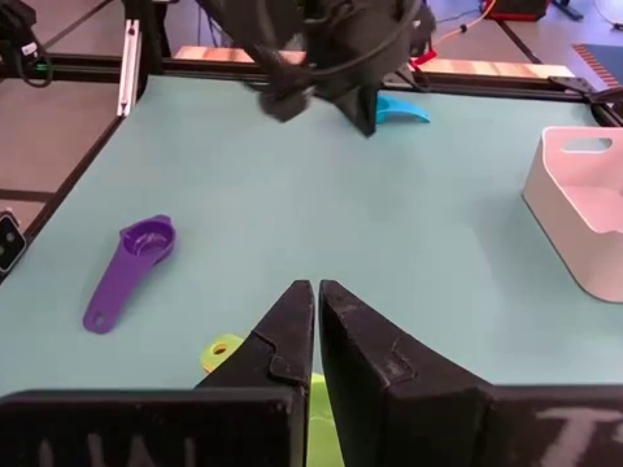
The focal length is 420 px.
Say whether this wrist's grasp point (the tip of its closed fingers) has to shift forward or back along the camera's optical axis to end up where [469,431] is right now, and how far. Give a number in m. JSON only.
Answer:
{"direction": "back", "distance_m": 0.070}

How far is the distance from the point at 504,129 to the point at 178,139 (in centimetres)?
47.2

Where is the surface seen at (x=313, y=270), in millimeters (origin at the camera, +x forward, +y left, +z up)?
(419, -1, -36)

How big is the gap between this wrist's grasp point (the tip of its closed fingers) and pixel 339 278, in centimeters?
30.6

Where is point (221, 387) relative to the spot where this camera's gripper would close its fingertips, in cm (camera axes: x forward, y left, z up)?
(-5.2, 1.6, -0.3)

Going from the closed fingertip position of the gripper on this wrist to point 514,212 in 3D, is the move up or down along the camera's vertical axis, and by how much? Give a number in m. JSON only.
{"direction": "up", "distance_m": 0.043}

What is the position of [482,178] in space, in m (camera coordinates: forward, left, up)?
(0.546, -0.213, 0.069)

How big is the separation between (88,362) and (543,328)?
389 mm

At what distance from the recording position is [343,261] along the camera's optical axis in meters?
0.430

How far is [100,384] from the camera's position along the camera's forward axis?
321 millimetres

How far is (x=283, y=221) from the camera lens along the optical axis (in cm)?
47.0

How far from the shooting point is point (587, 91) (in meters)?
0.721

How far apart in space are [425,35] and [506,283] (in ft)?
0.812

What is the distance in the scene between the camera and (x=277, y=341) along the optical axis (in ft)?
0.237

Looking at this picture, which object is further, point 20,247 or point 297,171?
point 297,171

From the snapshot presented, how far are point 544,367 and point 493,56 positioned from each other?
11.358 feet

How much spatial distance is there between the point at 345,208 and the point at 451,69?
45.3 centimetres

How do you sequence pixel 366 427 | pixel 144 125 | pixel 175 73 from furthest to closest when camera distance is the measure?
1. pixel 175 73
2. pixel 144 125
3. pixel 366 427

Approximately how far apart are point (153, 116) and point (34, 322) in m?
0.374

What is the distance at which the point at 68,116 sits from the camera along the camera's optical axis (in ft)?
7.484

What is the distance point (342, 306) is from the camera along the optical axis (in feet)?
0.290

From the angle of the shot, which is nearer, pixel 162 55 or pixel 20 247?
pixel 20 247

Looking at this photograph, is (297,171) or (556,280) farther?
(297,171)

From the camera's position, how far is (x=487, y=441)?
3.8 centimetres

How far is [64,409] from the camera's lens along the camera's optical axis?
0.034 m

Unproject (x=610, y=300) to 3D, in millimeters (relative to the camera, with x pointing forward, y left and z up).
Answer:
(412, -278, -62)

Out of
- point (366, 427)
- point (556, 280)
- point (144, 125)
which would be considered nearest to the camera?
point (366, 427)
